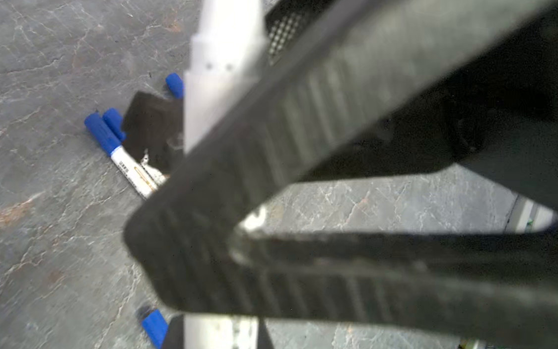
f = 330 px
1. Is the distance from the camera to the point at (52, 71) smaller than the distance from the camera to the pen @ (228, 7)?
nope
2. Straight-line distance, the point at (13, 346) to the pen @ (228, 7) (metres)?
~0.222 m
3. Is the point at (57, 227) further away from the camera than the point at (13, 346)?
yep
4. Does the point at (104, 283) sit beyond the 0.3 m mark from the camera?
nope
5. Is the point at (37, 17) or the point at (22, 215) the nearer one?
the point at (22, 215)
